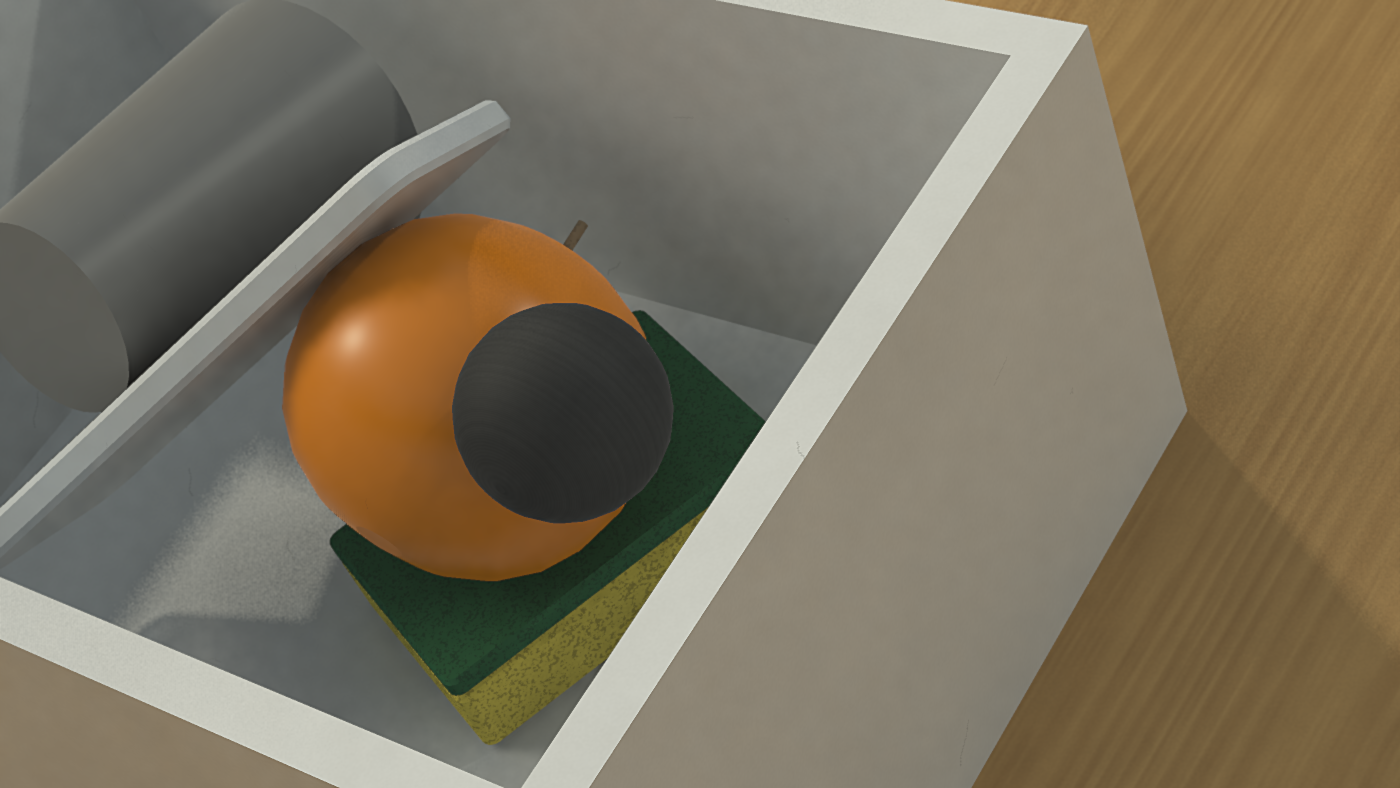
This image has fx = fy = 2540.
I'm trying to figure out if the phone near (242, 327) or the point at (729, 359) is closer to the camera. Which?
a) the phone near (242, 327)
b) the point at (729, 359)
a

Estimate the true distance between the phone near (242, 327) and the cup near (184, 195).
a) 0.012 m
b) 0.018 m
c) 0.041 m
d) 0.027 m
c

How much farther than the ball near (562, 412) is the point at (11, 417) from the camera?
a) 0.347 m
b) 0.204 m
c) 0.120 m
b

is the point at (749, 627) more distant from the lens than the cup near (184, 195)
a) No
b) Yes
a

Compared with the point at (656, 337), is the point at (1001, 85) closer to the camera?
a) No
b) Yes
b

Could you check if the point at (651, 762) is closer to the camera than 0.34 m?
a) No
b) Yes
a

